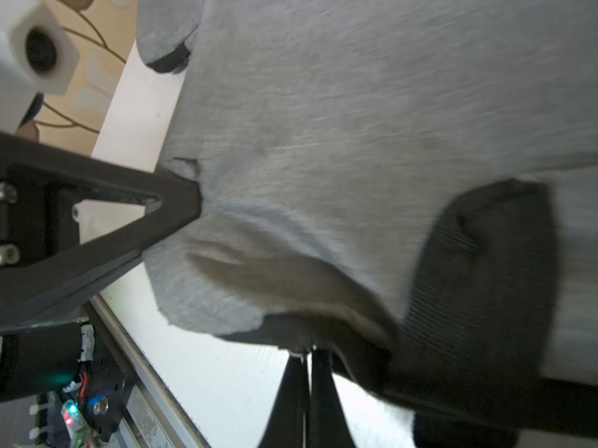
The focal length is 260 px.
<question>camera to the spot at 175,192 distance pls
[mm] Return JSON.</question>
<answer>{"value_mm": 115}</answer>
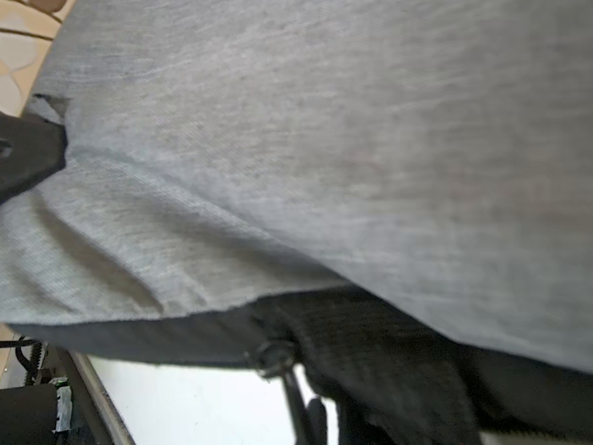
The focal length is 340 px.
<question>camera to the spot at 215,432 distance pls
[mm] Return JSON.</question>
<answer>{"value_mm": 201}</answer>
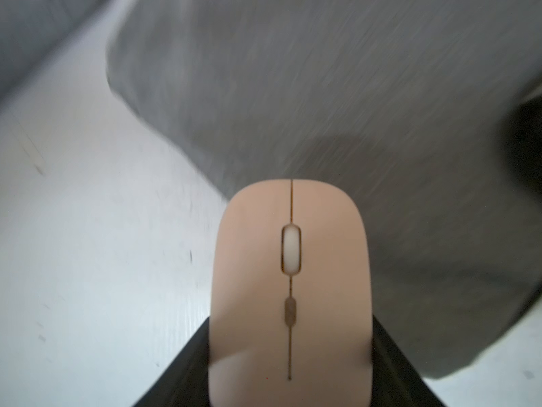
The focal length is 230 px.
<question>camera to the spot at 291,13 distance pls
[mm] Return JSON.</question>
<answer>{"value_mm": 142}</answer>
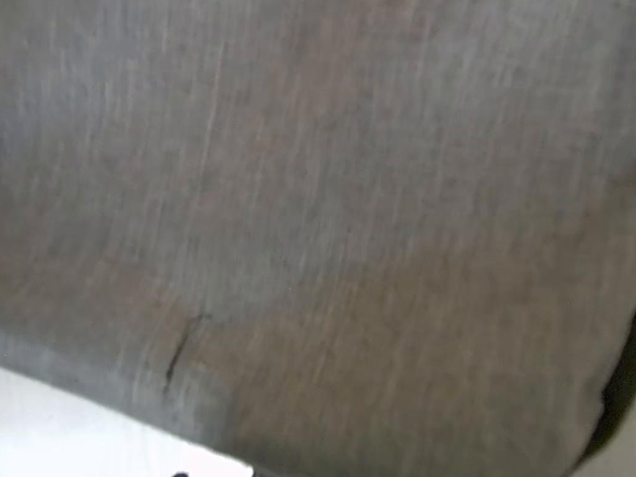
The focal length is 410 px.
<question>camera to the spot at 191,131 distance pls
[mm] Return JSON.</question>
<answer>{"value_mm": 105}</answer>
